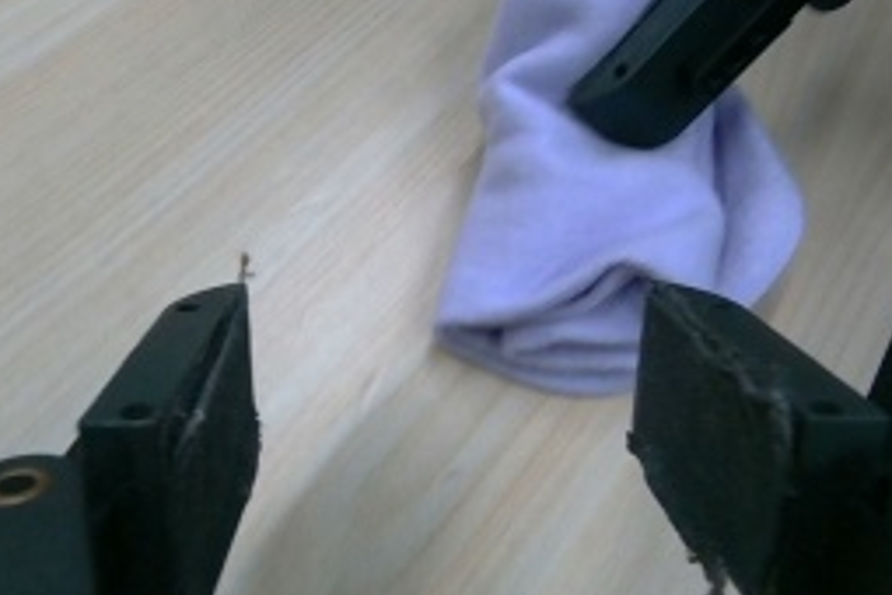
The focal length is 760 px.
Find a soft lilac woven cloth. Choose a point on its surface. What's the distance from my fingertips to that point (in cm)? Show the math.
Where the fingertips would meet: pixel (453, 334), depth ≈ 11.4 cm
Soft lilac woven cloth: pixel (596, 218), depth ≈ 14.1 cm
Ahead = object depth − fingertip depth = 14.1 − 11.4 = 2.7 cm
Right of the fingertips ≈ 2.9 cm
Down from the fingertips ≈ -2.0 cm
Straight-line distance = √(ahead² + right² + down²) = √(2.7² + 2.9² + (-2.0)²) = 4.4 cm
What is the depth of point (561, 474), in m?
0.140
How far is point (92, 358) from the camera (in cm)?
14.0
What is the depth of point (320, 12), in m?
0.195
